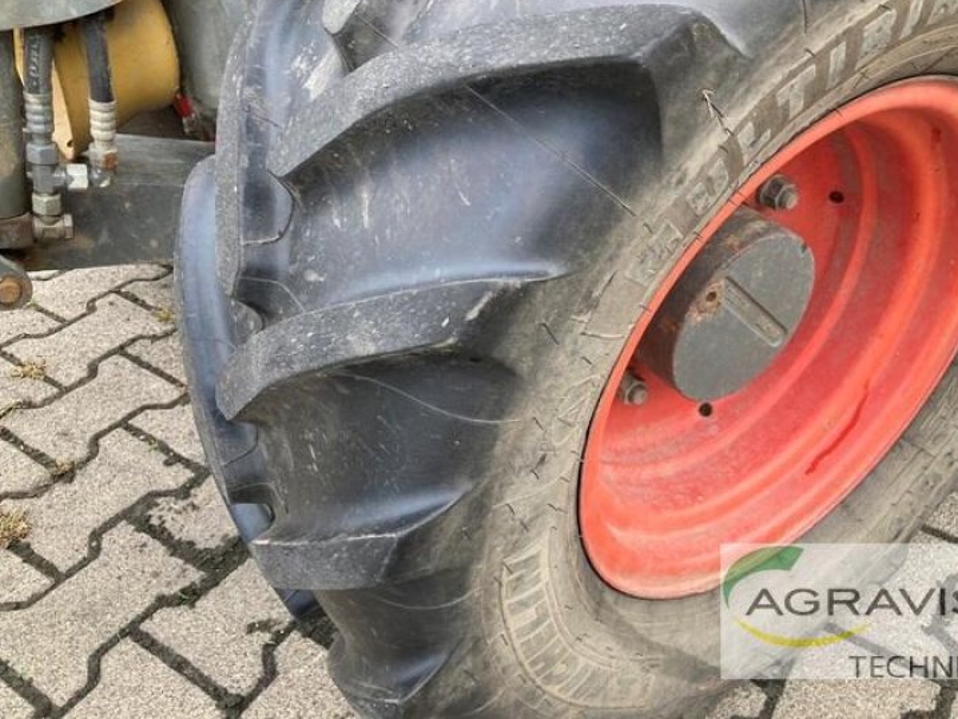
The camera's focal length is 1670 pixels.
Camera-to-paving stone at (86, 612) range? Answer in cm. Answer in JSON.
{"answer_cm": 183}
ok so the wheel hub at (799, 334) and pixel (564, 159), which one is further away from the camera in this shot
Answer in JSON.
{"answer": "wheel hub at (799, 334)"}
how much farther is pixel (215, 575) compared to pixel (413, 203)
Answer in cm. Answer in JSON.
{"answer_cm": 65}
